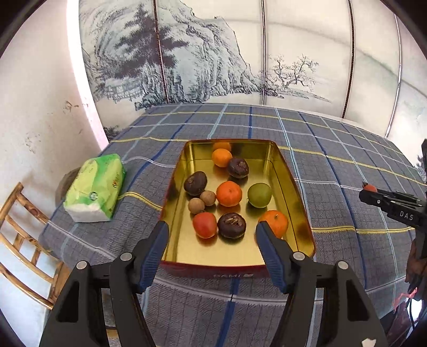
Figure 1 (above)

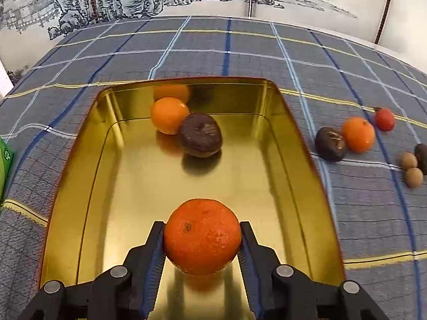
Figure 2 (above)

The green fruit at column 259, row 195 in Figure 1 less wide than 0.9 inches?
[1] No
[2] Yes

1

